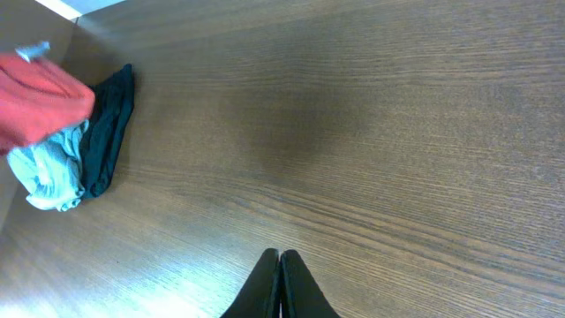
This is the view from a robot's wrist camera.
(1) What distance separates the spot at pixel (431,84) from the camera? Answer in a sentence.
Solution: The spot at pixel (431,84) lies at roughly 288 millimetres from the camera.
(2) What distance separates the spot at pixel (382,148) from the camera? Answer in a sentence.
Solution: The spot at pixel (382,148) lies at roughly 297 millimetres from the camera.
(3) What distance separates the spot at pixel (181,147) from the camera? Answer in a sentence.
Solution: The spot at pixel (181,147) lies at roughly 462 millimetres from the camera.
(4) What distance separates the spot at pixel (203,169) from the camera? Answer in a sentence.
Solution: The spot at pixel (203,169) lies at roughly 424 millimetres from the camera.
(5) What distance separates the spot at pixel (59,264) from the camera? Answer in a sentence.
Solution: The spot at pixel (59,264) lies at roughly 568 millimetres from the camera.
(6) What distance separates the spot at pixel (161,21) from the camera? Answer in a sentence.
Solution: The spot at pixel (161,21) lies at roughly 596 millimetres from the camera.
